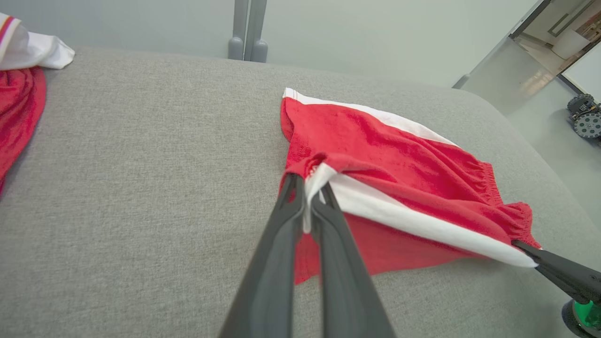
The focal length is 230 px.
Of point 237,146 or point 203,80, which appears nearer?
point 237,146

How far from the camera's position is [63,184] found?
0.176 metres

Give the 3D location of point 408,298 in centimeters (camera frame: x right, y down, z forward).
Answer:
(10.1, 12.7, 20.9)

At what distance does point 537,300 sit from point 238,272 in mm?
360

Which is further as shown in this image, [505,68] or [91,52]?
[505,68]

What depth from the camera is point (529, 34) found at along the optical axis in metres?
3.069

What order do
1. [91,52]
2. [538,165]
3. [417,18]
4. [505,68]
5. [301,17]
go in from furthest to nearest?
1. [505,68]
2. [417,18]
3. [301,17]
4. [538,165]
5. [91,52]

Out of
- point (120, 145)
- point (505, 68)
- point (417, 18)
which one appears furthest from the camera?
point (505, 68)

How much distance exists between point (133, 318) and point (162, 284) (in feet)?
0.083

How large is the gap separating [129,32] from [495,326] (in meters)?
0.824

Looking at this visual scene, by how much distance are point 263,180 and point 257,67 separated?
219mm

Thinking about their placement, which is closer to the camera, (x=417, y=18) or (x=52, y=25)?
(x=52, y=25)

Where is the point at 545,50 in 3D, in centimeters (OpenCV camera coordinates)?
(355.3, -161.2, 309.7)

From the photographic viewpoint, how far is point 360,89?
0.400 meters

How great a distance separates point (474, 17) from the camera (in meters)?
0.776

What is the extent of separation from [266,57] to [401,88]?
16.26 inches

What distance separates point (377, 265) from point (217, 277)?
13.9 centimetres

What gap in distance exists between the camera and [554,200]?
0.396 meters

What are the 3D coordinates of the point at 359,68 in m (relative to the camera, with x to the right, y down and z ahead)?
(0.216, -0.335, 0.818)

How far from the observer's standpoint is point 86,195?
0.579 ft

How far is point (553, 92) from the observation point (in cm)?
241.2

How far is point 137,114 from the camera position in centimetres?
23.2

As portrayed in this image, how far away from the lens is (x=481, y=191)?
30.1cm
